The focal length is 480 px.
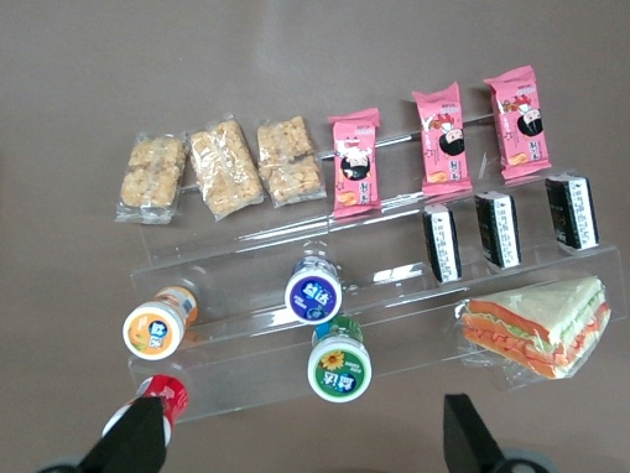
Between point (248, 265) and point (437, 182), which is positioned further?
point (248, 265)

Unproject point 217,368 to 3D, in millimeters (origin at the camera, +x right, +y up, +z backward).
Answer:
(-132, -178, -651)

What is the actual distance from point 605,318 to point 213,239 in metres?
0.459

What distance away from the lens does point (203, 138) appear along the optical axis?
58.8cm

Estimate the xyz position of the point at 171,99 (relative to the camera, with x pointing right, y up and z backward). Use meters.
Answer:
(-0.179, 0.171, -0.605)

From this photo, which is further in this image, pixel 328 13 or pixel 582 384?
pixel 582 384

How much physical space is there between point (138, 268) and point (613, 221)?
632 mm

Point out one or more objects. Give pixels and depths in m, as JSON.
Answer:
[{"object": "green gum", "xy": [340, 365], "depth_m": 0.407}]

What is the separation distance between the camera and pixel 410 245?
0.624 m

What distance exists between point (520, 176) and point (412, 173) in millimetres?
131

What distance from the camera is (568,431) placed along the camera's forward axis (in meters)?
0.656

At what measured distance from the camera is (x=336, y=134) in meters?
0.543

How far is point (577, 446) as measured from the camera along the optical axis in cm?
65.8

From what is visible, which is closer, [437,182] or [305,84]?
[437,182]

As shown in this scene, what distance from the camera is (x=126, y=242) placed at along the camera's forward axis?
0.631 metres

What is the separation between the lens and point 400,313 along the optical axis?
63.8cm

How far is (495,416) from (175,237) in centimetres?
50.3

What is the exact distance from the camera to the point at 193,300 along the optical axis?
21.44 inches
